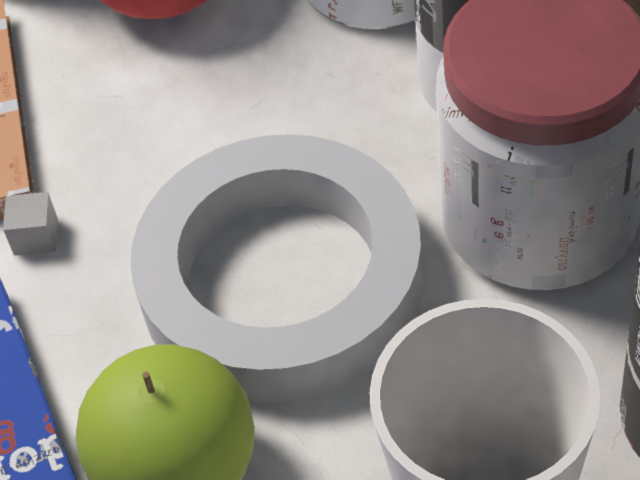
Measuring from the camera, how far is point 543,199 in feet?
1.81

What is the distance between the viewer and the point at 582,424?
1.510ft

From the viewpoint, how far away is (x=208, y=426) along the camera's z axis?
0.52 meters

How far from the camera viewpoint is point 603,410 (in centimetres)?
56.9

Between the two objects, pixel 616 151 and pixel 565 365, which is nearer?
pixel 565 365

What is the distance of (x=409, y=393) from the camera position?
0.49 m

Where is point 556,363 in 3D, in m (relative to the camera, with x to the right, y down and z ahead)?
(0.072, 0.038, 0.474)

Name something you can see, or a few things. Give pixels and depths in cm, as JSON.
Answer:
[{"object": "jar", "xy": [540, 138], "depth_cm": 53.0}, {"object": "cube", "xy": [30, 223], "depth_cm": 62.3}]

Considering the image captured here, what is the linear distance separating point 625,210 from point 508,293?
58 mm

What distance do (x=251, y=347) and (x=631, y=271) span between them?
15.3 cm

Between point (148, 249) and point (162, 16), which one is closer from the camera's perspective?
point (148, 249)

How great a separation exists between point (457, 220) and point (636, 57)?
97 mm

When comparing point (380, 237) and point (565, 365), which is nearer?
point (565, 365)

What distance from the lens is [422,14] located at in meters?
0.62

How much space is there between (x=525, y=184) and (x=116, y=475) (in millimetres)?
174

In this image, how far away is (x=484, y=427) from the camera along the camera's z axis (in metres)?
0.52

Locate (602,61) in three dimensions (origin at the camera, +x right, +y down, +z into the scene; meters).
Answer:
(0.098, -0.062, 0.536)

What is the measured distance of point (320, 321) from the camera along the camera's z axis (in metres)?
0.57
